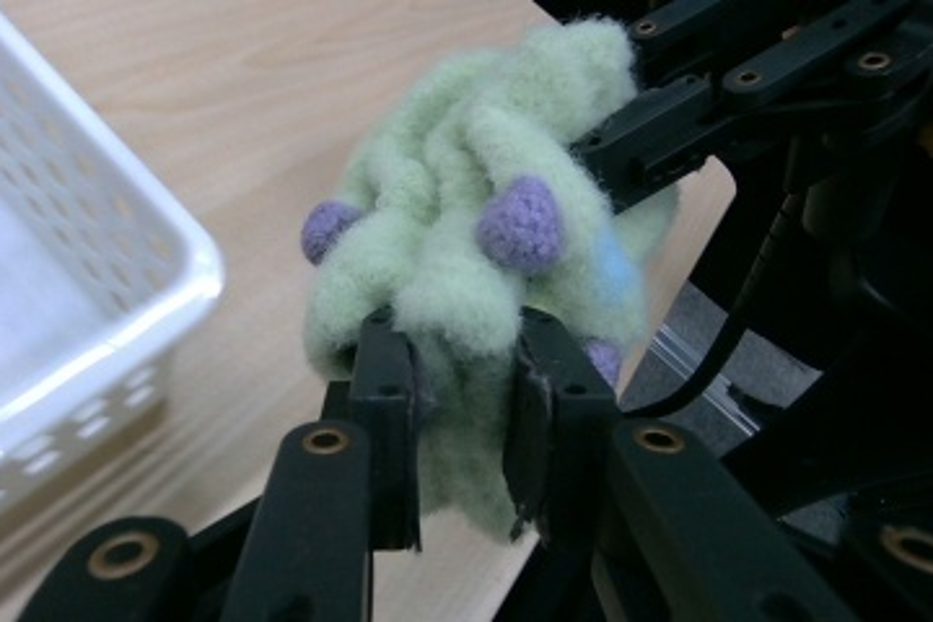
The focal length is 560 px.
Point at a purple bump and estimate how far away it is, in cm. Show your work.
Pixel: (519, 237)
Edge pixels: (494, 197), (556, 259)
Size in the image = √((556 − 494)² + (259 − 197)²) = 88 px
Physical size ≈ 1.4 cm
Depth = focal length × physical size / size in the image = 560 × 1.4 / 88 = 8.9 cm
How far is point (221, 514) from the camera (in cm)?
18.2
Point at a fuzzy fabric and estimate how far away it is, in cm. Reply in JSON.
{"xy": [467, 229], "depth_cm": 9.3}
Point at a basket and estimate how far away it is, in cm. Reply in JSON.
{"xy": [42, 263], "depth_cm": 19.9}
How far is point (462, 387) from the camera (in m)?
0.087
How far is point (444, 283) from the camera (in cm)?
8.5
